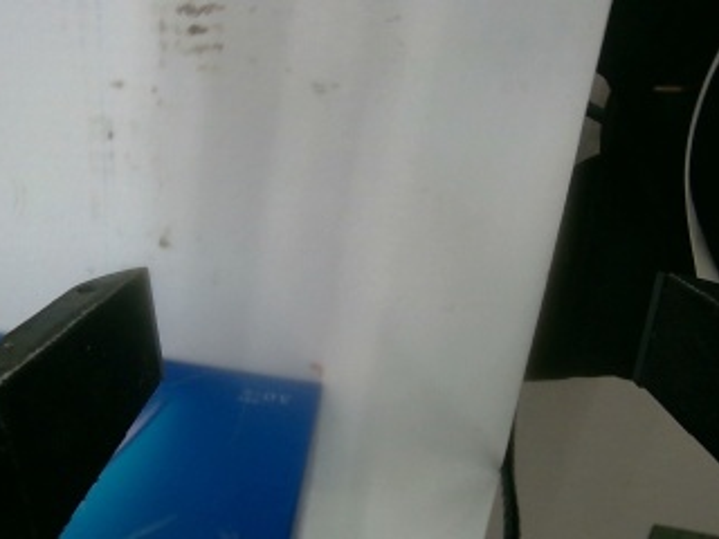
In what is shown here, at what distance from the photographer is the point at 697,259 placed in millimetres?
376

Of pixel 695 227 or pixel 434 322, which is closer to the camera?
pixel 434 322

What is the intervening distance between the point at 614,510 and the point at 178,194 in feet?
4.41

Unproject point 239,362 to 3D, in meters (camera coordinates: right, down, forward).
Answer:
(-0.085, 0.066, 0.342)

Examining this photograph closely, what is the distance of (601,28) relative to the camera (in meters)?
0.28

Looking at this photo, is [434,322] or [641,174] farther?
[641,174]

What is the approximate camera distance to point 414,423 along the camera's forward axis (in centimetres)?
35.2

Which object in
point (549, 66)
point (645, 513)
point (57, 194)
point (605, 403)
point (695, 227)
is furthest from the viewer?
point (645, 513)

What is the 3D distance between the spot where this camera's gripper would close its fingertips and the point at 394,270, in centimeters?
21.0

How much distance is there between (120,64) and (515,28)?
23.6 centimetres

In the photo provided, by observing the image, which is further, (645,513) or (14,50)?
(645,513)

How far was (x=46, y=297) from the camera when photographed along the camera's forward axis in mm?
332

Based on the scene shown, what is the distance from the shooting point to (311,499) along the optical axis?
1.222 feet

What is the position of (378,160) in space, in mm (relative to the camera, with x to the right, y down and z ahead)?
(12, -68, 303)

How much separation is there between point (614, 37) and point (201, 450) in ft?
1.35

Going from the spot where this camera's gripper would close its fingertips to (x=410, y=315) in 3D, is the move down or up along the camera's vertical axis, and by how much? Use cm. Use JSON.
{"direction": "down", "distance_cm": 2.5}

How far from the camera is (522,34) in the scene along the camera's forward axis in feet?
0.93

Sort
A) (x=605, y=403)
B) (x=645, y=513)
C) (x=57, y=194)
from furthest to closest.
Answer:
1. (x=645, y=513)
2. (x=605, y=403)
3. (x=57, y=194)

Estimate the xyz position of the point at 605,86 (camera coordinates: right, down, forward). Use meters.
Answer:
(0.195, -0.145, 0.388)

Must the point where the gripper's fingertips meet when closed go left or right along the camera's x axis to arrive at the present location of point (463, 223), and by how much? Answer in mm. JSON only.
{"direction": "right", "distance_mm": 59}

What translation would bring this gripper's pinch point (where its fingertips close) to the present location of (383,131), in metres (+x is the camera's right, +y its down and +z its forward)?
(0.007, -0.091, 0.185)

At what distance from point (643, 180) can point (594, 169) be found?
37 mm

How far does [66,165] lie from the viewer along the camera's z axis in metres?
0.31

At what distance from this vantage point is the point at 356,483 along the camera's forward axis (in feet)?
1.21

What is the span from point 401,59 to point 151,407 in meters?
0.25

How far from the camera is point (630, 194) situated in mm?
398

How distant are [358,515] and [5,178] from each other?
1.139ft
